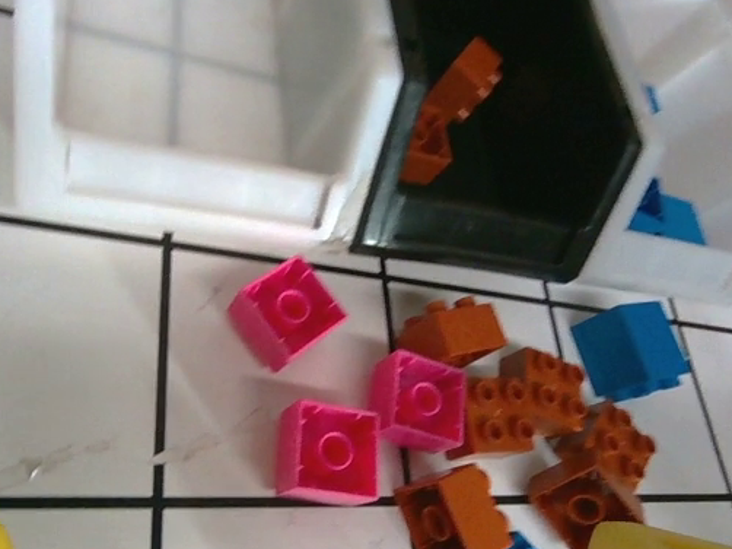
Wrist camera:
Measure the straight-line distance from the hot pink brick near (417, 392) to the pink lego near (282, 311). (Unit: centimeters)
They're about 6.3 cm apart.
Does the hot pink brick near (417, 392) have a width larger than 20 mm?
Yes
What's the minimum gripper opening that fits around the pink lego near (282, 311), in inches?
It's about 1.4 in across.
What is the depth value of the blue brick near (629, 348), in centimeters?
Close to 27.2 cm.
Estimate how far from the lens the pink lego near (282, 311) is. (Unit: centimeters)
The camera is 21.8 cm from the pink lego near (282, 311).
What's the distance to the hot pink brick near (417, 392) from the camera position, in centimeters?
That's 22.8 cm.
